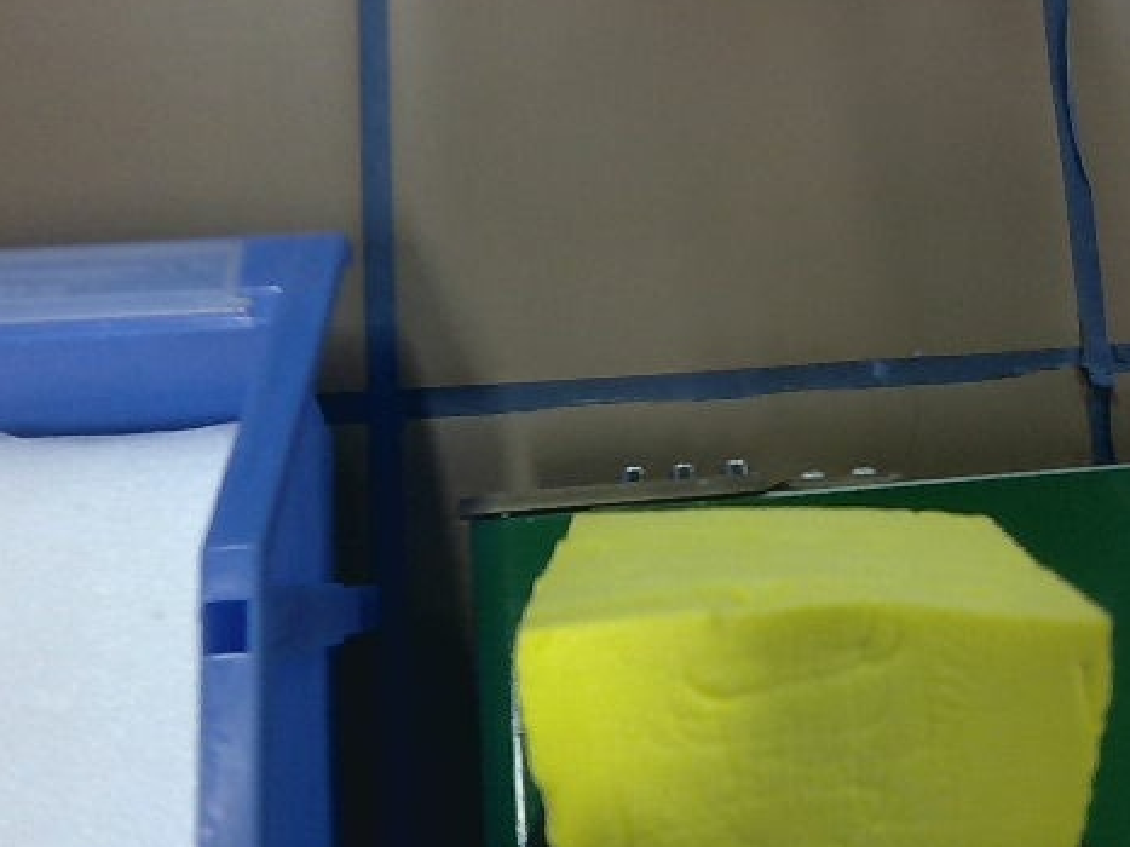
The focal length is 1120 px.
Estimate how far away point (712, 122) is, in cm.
38.1
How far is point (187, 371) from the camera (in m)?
0.308
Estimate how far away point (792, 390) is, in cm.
37.1
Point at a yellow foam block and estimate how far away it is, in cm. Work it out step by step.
Pixel: (814, 727)
Edges: (528, 751), (1097, 751)
Size in pixels = 1097 - 528 = 569 px
True size ≈ 6.4 cm
Depth = focal length × true size / size in pixels = 1120 × 6.4 / 569 = 12.6 cm
